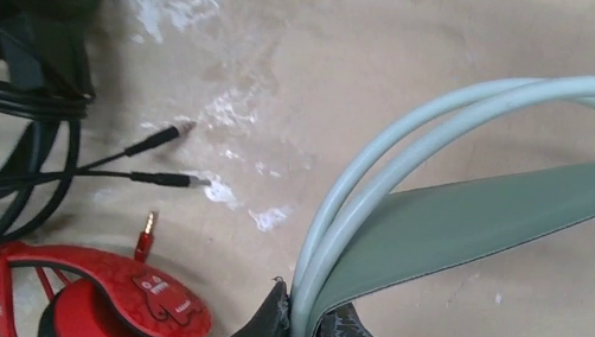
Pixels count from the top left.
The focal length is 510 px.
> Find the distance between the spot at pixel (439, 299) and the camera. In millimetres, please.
~319 millimeters
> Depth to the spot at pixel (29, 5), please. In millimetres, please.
~260 millimeters
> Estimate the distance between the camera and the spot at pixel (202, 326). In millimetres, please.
~276 millimeters
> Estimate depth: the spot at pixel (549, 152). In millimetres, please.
~316 millimeters
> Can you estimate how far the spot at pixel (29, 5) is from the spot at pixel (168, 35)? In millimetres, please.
~84 millimeters
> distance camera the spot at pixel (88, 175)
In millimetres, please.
~307 millimeters
